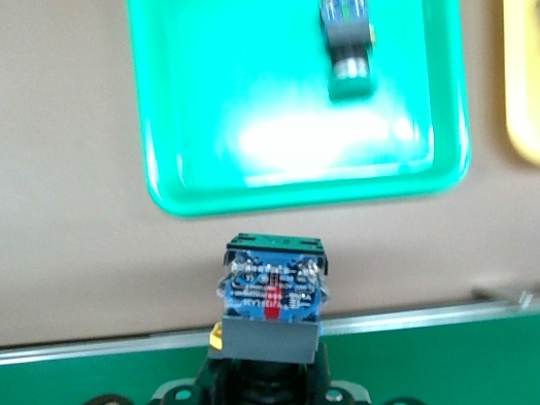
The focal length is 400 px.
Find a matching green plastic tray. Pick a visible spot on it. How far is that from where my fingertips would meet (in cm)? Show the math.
Where the fingertips would meet: pixel (271, 366), depth ≈ 16.4 cm
Matching green plastic tray: pixel (245, 132), depth ≈ 32.8 cm
Ahead = object depth − fingertip depth = 32.8 − 16.4 = 16.4 cm
Right of the fingertips ≈ -3.2 cm
Down from the fingertips ≈ -13.3 cm
Straight-line distance = √(ahead² + right² + down²) = √(16.4² + (-3.2)² + (-13.3)²) = 21.4 cm
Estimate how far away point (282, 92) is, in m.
0.326
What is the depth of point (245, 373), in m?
0.132
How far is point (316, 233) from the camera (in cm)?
33.1
